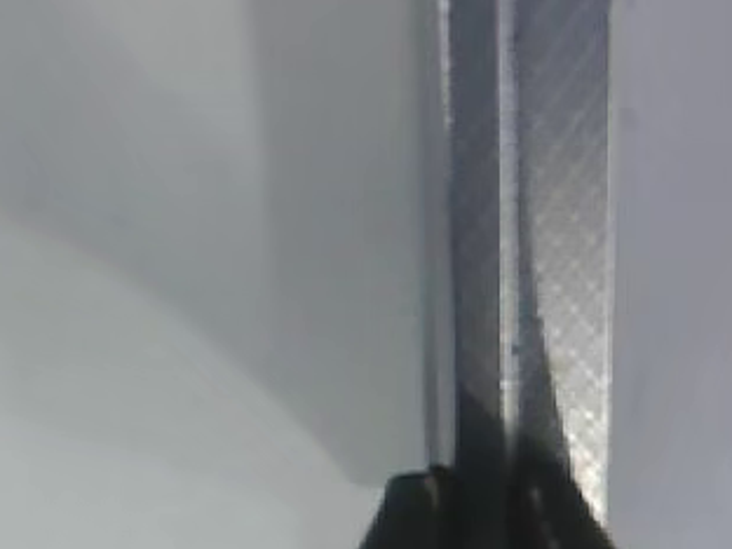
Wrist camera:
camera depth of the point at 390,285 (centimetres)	16
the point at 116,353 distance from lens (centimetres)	16
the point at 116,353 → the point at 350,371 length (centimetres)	3
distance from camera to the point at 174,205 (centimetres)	15
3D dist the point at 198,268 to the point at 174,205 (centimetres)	1
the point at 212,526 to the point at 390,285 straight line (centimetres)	4
